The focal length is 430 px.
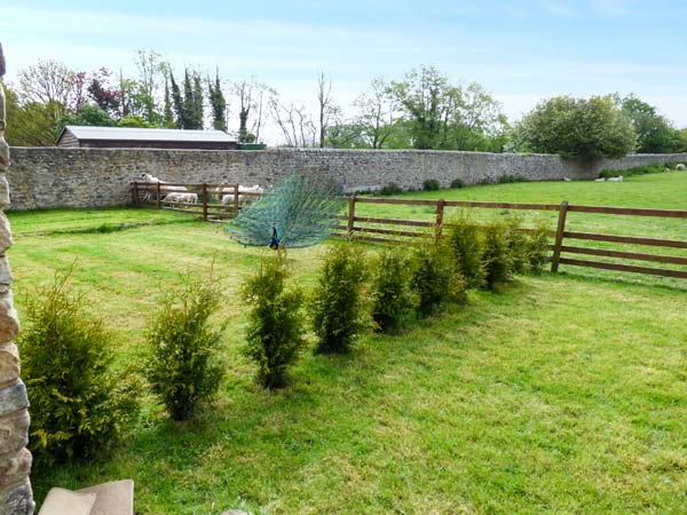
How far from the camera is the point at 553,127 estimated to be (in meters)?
32.4

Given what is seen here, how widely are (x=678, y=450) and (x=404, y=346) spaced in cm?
227

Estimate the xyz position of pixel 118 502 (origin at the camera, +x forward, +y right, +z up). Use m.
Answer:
(2.14, -1.12, -1.22)

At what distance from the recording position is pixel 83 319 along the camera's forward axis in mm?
2600

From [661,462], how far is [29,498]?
3447 mm

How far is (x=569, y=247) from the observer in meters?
7.49

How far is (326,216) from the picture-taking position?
8.66 m

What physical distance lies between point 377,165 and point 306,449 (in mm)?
19973

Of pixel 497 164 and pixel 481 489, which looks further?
pixel 497 164

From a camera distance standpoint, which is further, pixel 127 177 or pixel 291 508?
pixel 127 177

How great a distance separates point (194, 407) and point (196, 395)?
145 millimetres

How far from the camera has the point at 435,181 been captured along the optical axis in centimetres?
2375

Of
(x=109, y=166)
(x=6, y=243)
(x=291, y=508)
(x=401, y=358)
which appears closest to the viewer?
(x=6, y=243)

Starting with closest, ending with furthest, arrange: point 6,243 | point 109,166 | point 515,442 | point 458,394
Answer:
1. point 6,243
2. point 515,442
3. point 458,394
4. point 109,166

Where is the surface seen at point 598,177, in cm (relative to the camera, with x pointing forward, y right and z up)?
(3266, 1931, 603)

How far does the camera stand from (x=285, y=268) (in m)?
3.61

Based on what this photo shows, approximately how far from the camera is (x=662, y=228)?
1100 centimetres

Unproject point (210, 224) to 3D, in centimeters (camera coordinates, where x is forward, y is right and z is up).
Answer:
(1205, -373, 91)

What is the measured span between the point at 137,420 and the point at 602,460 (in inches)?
118

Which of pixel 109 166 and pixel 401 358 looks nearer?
pixel 401 358

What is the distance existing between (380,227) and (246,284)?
272 inches

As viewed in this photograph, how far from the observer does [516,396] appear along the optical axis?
3463mm

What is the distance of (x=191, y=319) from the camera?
296cm
